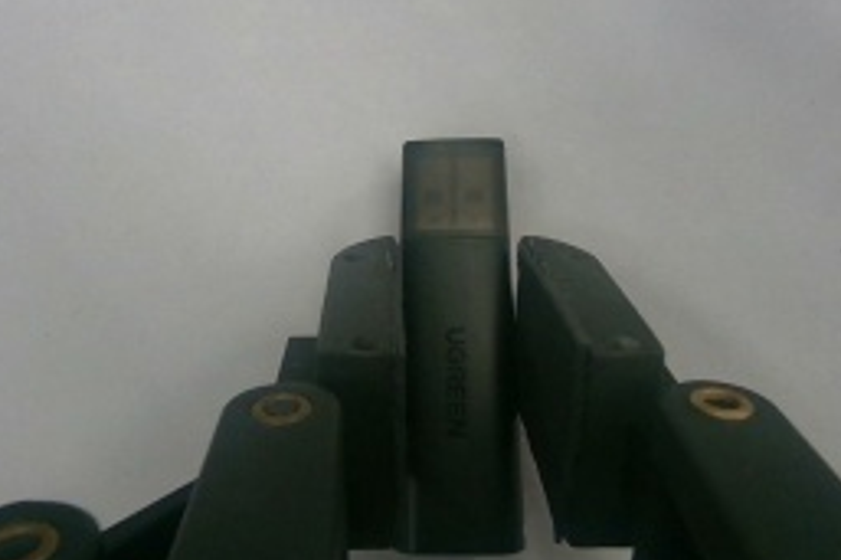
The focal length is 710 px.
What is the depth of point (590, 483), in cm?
7.8
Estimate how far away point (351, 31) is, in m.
0.125
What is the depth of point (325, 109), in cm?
12.3
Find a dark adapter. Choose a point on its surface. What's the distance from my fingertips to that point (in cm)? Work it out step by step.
Where the fingertips would meet: pixel (464, 355), depth ≈ 11.2 cm
Dark adapter: pixel (459, 502), depth ≈ 8.9 cm
Forward = object depth - fingertip depth = 8.9 - 11.2 = -2.3 cm
Right of the fingertips ≈ -0.2 cm
Down from the fingertips ≈ 1.7 cm
Distance = sqrt(forward^2 + right^2 + down^2) = sqrt((-2.3)^2 + (-0.2)^2 + 1.7^2) = 2.9 cm
